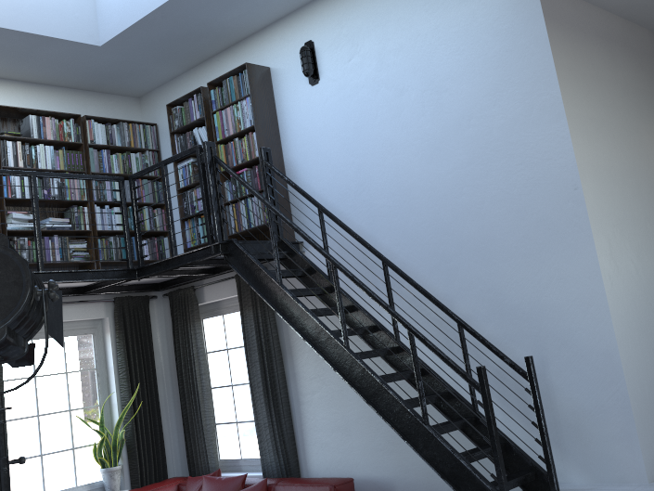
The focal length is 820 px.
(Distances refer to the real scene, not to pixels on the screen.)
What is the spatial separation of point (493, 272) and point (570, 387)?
0.91 m

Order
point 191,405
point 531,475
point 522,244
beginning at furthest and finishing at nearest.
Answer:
1. point 191,405
2. point 522,244
3. point 531,475

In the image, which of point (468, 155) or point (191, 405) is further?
point (191, 405)

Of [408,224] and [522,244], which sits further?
[408,224]

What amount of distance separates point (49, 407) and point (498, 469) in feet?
14.4

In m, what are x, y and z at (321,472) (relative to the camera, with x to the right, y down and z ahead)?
(-0.05, 1.87, 6.96)

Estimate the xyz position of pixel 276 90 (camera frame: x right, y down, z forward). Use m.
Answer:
(-0.45, -1.39, 7.28)

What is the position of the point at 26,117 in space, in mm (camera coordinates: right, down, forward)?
(-2787, -1183, 7438)

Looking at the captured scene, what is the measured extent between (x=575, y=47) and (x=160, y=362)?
16.2ft

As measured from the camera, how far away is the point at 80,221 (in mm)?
7602

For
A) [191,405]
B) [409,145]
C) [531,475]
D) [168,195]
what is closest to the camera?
[531,475]

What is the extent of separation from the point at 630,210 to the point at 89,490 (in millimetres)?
5256

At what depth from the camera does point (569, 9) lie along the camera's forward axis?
5.88m

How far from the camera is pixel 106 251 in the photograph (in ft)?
25.4

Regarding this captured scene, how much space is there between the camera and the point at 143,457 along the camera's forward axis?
308 inches

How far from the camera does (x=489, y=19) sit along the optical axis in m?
5.82

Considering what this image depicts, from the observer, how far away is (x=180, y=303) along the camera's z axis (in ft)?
26.4

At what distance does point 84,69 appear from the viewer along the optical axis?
766 cm

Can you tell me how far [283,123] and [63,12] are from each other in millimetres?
2155

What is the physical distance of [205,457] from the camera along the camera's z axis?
25.6ft

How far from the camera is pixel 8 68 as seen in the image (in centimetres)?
734

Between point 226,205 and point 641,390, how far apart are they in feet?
12.2
